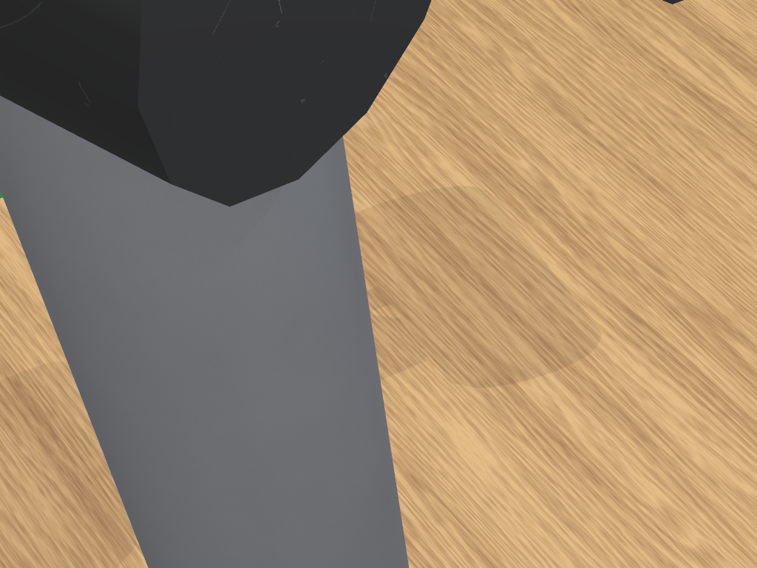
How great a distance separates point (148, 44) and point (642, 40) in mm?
999

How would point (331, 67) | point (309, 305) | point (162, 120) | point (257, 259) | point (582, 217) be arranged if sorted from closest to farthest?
point (162, 120), point (331, 67), point (257, 259), point (309, 305), point (582, 217)

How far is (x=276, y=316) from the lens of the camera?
429 millimetres

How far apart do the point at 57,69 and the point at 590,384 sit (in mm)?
780

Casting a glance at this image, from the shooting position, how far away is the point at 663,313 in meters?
1.11

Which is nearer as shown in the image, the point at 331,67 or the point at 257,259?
the point at 331,67

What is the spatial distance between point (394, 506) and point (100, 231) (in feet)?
0.63

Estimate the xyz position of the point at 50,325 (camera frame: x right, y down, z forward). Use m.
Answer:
(-0.193, 0.024, 1.107)

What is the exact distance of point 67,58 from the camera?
1.028 feet

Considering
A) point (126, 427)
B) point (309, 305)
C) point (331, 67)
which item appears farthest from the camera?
point (126, 427)

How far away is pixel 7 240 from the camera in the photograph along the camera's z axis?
115.3cm

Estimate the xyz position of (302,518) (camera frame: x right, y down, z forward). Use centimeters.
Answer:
(-2.0, 6.3, 50.1)

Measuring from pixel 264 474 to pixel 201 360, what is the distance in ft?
0.18

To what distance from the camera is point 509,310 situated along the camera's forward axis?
111.0cm

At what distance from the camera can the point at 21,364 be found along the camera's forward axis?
3.565ft

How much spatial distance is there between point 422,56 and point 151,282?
872 mm

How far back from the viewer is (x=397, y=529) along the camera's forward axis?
567 mm

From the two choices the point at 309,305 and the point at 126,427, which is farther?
the point at 126,427

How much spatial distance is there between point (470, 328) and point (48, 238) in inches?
27.84

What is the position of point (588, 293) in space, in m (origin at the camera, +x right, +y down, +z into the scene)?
(0.125, 0.005, 1.118)

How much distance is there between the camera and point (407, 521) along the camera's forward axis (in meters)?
1.01

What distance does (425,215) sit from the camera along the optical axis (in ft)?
3.82
